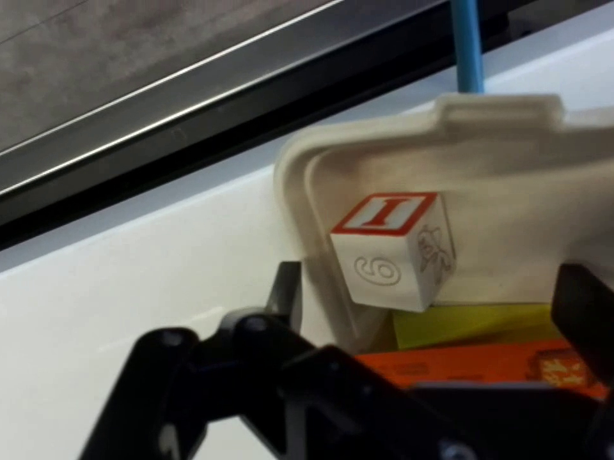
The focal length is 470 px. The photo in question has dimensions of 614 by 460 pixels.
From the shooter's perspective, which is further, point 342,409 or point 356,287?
point 356,287

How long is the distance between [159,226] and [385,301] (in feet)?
0.320

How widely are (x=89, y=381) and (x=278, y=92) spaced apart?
16.5 cm

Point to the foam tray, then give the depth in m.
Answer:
(513,153), 0.134 m

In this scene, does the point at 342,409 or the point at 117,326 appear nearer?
the point at 342,409

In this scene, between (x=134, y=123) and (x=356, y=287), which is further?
(x=134, y=123)

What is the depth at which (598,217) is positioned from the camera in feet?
0.467

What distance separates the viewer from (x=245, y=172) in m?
0.184

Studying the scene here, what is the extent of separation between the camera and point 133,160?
24.2 centimetres

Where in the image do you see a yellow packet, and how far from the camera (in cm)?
(475,322), 17.3 cm

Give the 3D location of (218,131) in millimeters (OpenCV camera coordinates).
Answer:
(-43, -48, 233)

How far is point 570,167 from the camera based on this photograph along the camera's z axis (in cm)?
13.5

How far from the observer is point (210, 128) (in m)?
0.231

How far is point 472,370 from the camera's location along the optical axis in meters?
0.156

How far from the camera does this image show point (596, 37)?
0.150 metres

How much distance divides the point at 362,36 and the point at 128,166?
0.433 feet

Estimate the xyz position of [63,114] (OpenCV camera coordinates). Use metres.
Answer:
(-0.538, -0.256, 1.082)

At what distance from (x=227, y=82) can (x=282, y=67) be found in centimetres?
2.6

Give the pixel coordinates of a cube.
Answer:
(382,262)

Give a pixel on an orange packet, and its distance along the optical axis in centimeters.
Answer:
(469, 365), 15.8 centimeters

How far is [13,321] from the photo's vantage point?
22.1 cm
